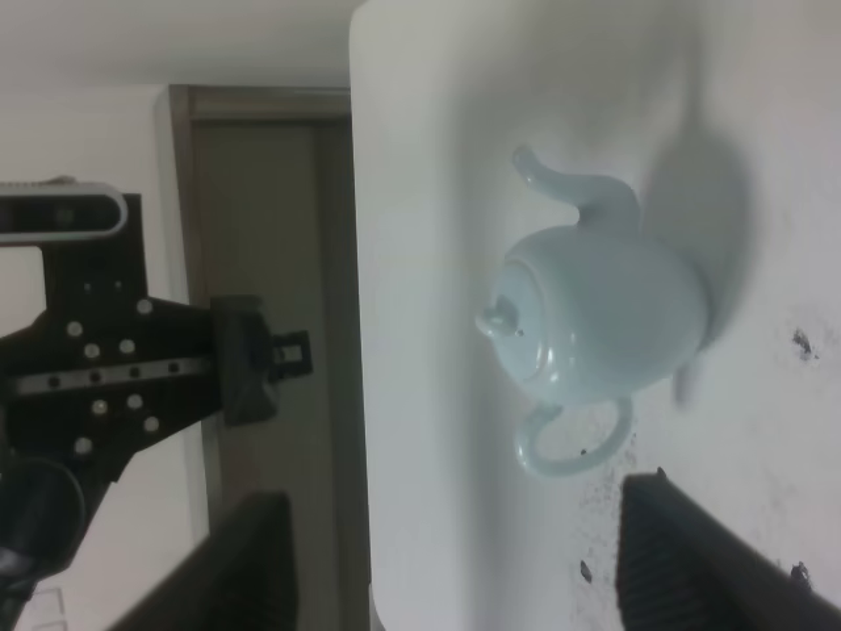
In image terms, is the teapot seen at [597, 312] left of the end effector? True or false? False.
